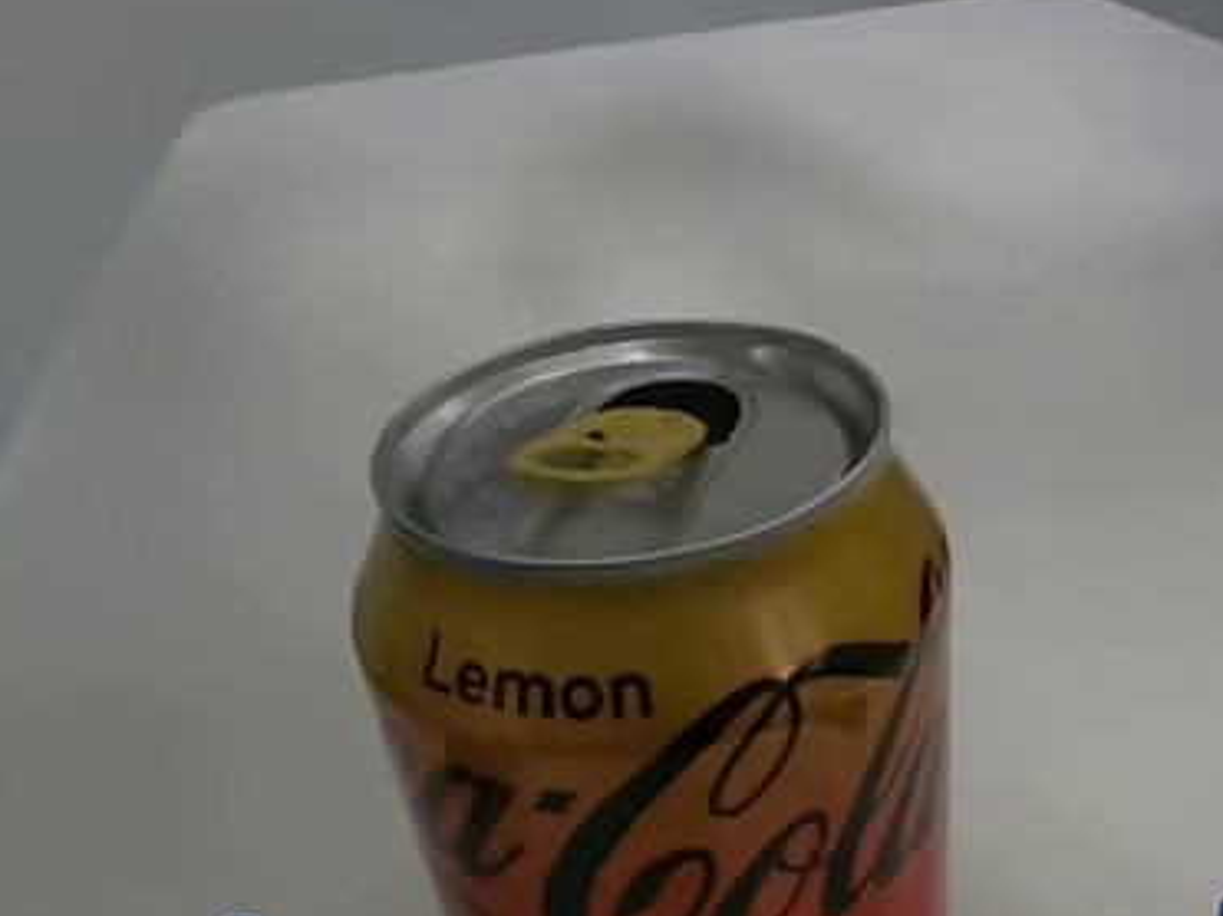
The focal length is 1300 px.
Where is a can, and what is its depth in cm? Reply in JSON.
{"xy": [664, 808], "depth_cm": 12.1}
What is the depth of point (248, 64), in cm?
150.2
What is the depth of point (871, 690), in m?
0.126
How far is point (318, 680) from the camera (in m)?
0.304
